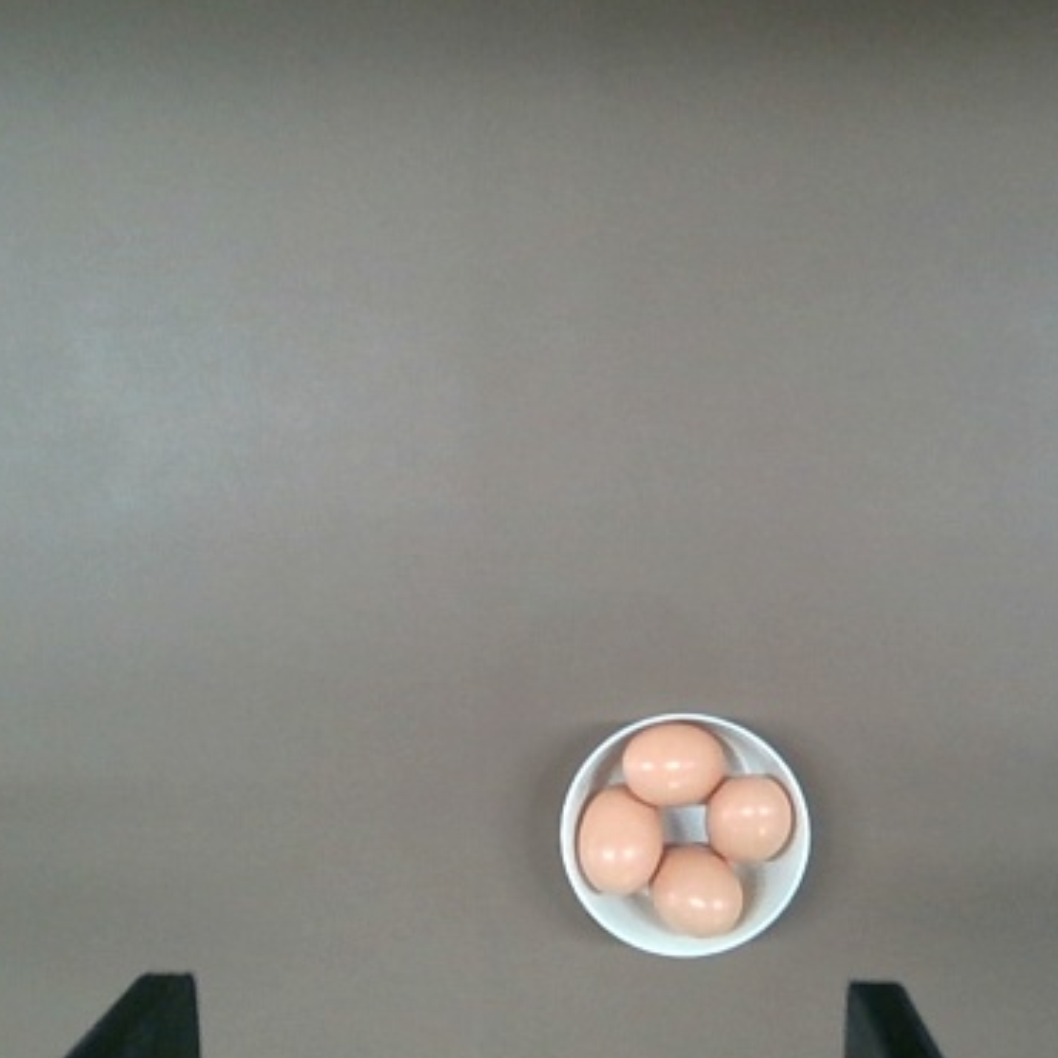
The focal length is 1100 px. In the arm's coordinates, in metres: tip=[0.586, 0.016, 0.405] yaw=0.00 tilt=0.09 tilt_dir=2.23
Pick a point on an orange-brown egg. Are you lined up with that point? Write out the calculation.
Orange-brown egg: at (695, 891)
Spot straight below the gripper: (619, 683)
Gap right in the picture ≈ 0.036 m
Gap up in the picture ≈ -0.093 m
Picture right, in the arm's axes = (cos(yaw), sin(yaw)) = (cos(0.00), sin(0.00)) = (1.000, 0.000)
Picture up, in the arm's axes = (-sin(yaw), cos(yaw)) = (0.000, 1.000)
Move = gap right × picture right + gap up × picture up = 0.036 × (1.000, 0.000) + (-0.093) × (0.000, 1.000) = (0.036, -0.093) m
New position = tip + move = (0.586, 0.016) + (0.036, -0.093) = (0.622, -0.077) m
Length of the move = √(0.036² + (-0.093)²) = 0.100 m
Lined up (within 0.02 m)? 0.100 ≥ 0.02, so no
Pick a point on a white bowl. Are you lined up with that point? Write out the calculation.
White bowl: at (627, 914)
Spot straight below the gripper: (619, 683)
Gap right in the picture ≈ 0.003 m
Gap up in the picture ≈ -0.109 m
Picture right, in the arm's axes = (cos(yaw), sin(yaw)) = (cos(0.00), sin(0.00)) = (1.000, 0.000)
Picture up, in the arm's axes = (-sin(yaw), cos(yaw)) = (0.000, 1.000)
Move = gap right × picture right + gap up × picture up = 0.003 × (1.000, 0.000) + (-0.109) × (0.000, 1.000) = (0.003, -0.109) m
New position = tip + move = (0.586, 0.016) + (0.003, -0.109) = (0.589, -0.093) m
Length of the move = √(0.003² + (-0.109)²) = 0.109 m
Lined up (within 0.02 m)? 0.109 ≥ 0.02, so no
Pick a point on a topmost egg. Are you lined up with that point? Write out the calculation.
Topmost egg: at (675, 763)
Spot straight below the gripper: (619, 683)
Gap right in the picture ≈ 0.027 m
Gap up in the picture ≈ -0.032 m
Picture right, in the arm's axes = (cos(yaw), sin(yaw)) = (cos(0.00), sin(0.00)) = (1.000, 0.000)
Picture up, in the arm's axes = (-sin(yaw), cos(yaw)) = (0.000, 1.000)
Move = gap right × picture right + gap up × picture up = 0.027 × (1.000, 0.000) + (-0.032) × (0.000, 1.000) = (0.027, -0.032) m
New position = tip + move = (0.586, 0.016) + (0.027, -0.032) = (0.613, -0.016) m
Length of the move = √(0.027² + (-0.032)²) = 0.042 m
Lined up (within 0.02 m)? 0.042 ≥ 0.02, so no
